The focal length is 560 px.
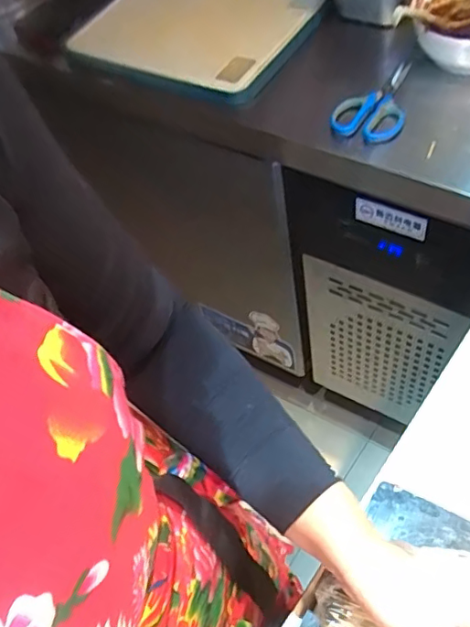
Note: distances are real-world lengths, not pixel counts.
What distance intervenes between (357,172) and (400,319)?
11.35 inches

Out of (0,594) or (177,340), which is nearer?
(0,594)

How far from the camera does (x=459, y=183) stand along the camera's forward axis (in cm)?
72.8

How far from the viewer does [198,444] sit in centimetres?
38.1

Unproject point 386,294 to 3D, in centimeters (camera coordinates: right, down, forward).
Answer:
(25.4, -2.7, 94.1)

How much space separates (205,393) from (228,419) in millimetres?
24

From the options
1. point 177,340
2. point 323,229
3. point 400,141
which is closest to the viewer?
point 177,340

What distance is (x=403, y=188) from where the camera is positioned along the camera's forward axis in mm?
760

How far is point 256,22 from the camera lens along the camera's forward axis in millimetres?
1030

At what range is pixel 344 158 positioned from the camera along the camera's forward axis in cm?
79.3

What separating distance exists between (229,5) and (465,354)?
2.486 ft

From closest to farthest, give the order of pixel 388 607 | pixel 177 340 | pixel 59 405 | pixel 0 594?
pixel 0 594, pixel 59 405, pixel 388 607, pixel 177 340

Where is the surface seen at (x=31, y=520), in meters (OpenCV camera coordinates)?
(-0.073, 0.074, 0.193)

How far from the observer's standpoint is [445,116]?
2.648ft

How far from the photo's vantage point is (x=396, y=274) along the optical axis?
896 millimetres

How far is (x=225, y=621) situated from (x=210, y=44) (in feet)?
3.238

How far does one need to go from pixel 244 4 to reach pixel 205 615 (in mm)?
966

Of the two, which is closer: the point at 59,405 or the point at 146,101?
the point at 59,405

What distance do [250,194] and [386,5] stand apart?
33.2 centimetres

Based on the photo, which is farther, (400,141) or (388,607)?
(400,141)

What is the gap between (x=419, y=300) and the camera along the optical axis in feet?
2.973

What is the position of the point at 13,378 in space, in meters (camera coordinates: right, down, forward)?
(-0.077, 0.024, 0.201)

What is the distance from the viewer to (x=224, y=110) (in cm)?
89.4
